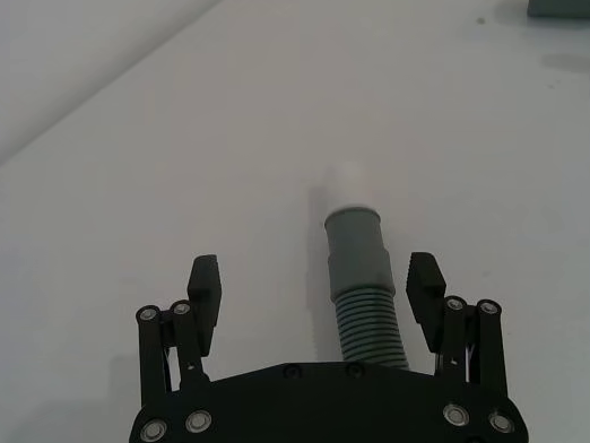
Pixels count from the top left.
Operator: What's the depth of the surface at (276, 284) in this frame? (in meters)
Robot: 0.189m
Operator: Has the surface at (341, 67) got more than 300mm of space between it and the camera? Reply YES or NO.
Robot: NO
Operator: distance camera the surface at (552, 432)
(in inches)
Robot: 5.8in
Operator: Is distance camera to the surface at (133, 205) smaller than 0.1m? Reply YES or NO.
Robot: NO
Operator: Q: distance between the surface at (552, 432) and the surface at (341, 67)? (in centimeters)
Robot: 19.2cm
